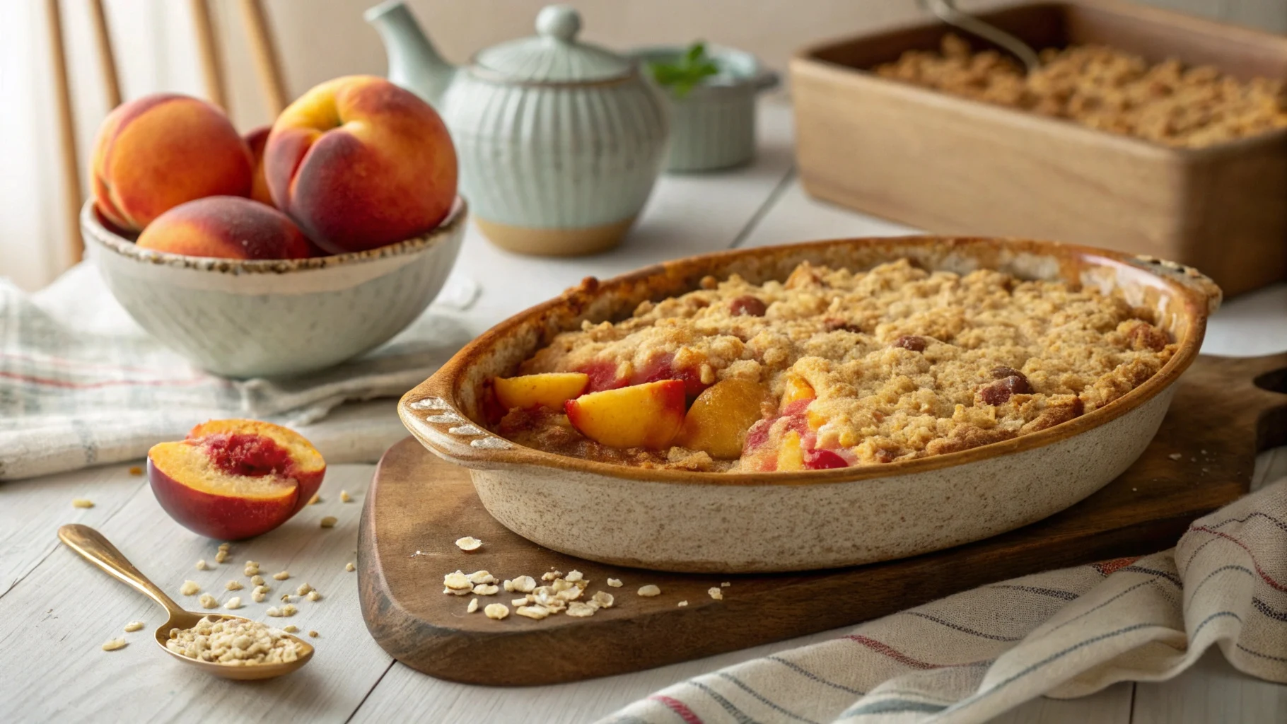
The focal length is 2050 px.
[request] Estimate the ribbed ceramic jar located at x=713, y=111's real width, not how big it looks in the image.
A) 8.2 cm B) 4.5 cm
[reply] A
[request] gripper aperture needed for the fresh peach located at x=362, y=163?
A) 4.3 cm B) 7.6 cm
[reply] B
